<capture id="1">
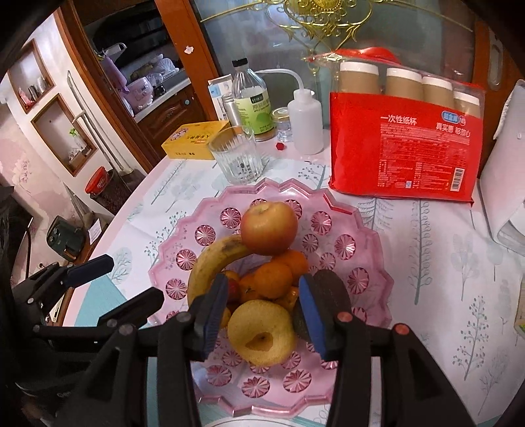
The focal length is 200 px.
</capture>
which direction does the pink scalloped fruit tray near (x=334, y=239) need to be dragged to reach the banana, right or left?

left

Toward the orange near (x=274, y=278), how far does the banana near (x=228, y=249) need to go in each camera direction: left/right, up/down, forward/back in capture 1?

right by 5.4 centimeters, down by 2.2 centimeters and back by 5.0 centimeters

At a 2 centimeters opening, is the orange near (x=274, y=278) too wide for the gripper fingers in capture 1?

yes

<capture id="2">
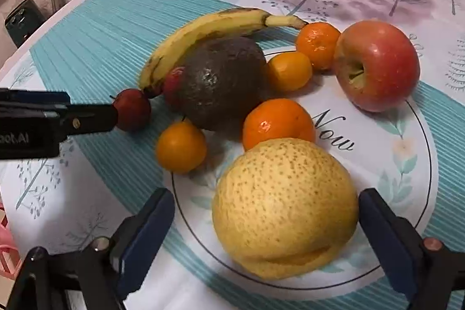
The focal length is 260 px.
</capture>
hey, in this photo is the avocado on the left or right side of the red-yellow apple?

left

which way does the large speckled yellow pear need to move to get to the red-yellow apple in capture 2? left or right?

right

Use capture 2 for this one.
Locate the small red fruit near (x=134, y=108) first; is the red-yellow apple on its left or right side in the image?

right

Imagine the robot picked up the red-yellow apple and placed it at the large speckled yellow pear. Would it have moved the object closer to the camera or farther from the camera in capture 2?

closer

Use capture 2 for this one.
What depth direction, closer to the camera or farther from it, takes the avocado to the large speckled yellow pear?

closer

